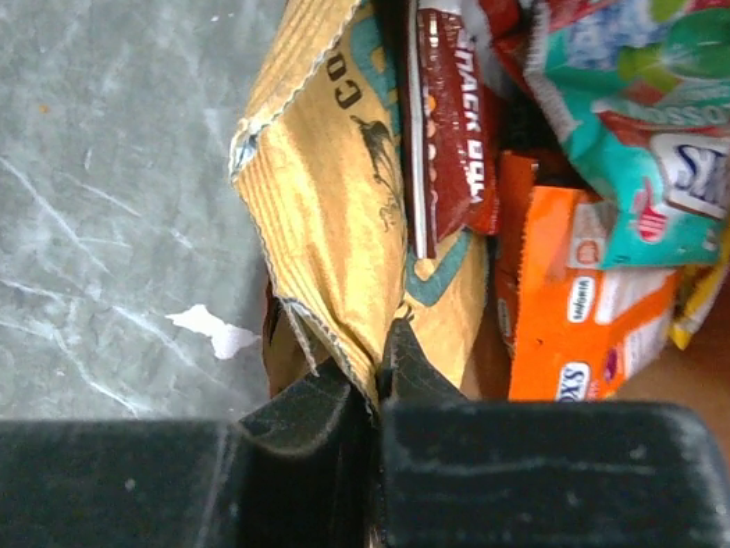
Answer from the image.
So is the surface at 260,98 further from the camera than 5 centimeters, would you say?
yes

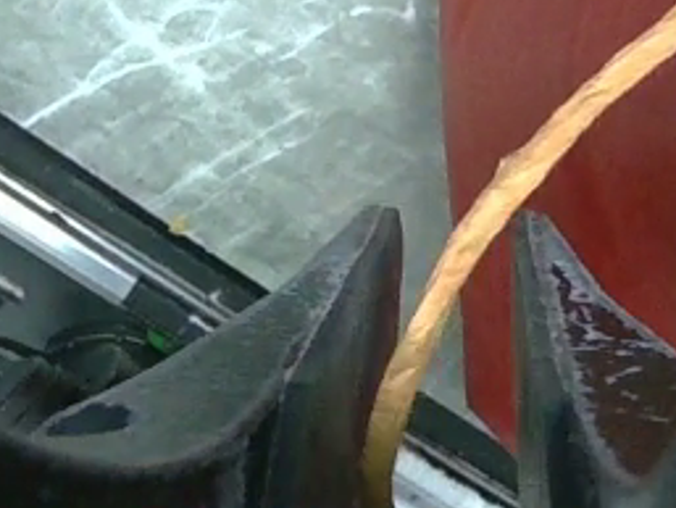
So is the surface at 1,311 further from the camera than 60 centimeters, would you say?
no

